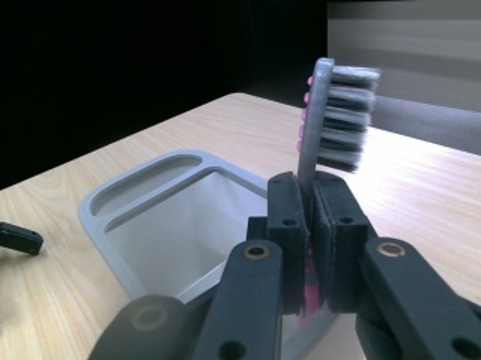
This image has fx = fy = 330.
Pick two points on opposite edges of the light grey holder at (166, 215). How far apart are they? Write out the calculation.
Physical span ≈ 7.7 cm
Edges: (110, 265), (250, 174)
Span in pixels = √((250 − 110)² + (265 − 174)²) = 167 px
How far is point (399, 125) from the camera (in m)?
1.83
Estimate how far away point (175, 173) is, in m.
0.21
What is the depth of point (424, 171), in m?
0.34
